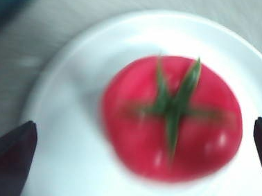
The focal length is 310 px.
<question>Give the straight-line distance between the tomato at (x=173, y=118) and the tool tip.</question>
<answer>The straight-line distance between the gripper tips and the tomato at (x=173, y=118) is 4.3 centimeters.</answer>
